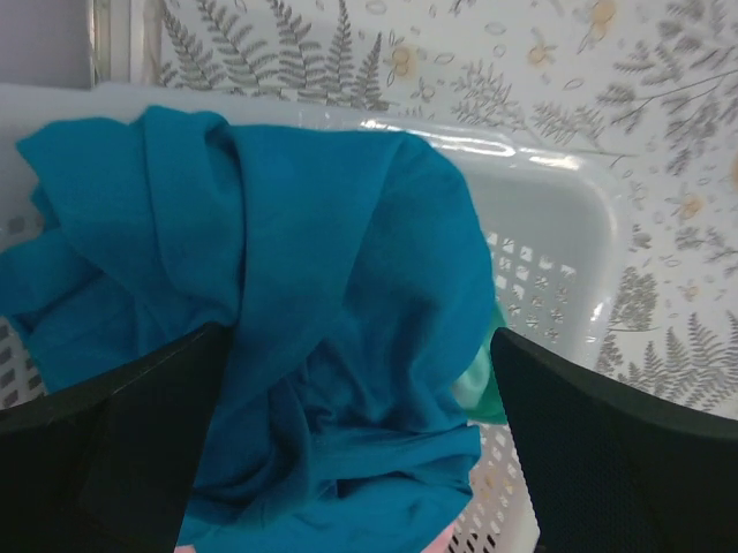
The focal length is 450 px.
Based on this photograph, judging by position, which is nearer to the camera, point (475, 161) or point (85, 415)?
point (85, 415)

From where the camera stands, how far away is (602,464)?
81mm

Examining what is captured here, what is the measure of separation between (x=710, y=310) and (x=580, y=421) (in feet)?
1.085

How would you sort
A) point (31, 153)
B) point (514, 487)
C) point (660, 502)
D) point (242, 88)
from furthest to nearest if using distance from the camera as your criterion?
point (514, 487) > point (242, 88) > point (31, 153) > point (660, 502)

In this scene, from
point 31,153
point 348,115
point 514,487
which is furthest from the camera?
point 514,487

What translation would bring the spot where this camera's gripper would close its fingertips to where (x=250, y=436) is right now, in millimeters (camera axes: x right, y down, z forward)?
(-35, 34, 2)

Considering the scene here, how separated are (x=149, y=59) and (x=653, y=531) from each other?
0.885 ft

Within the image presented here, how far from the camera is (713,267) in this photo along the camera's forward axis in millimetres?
322

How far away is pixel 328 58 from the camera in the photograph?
24.1 cm

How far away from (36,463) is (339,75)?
0.230m

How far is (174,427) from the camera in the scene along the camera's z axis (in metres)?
0.111

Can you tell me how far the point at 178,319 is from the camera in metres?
0.142

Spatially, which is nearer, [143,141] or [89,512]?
[89,512]

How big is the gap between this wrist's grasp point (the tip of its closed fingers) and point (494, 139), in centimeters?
8.9

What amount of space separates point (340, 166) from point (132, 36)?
0.543ft

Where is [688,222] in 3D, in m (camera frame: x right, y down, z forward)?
(0.225, -0.040, 0.306)

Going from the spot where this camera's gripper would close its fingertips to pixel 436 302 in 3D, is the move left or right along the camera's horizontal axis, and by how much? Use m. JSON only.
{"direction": "right", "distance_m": 0.026}

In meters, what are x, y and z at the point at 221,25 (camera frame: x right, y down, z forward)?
(-0.071, -0.131, 0.229)

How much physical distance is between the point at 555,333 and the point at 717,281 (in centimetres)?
21.0

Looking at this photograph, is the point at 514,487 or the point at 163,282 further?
the point at 514,487

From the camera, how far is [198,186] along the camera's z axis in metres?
0.129

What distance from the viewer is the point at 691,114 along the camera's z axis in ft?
0.913

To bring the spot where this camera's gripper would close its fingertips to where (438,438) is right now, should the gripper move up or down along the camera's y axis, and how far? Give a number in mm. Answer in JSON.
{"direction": "down", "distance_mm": 40}

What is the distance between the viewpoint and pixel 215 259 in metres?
0.132

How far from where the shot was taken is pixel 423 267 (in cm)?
14.4

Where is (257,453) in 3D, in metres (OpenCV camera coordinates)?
(-0.035, 0.059, 0.153)

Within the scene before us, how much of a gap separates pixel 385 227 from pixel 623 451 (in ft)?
0.293
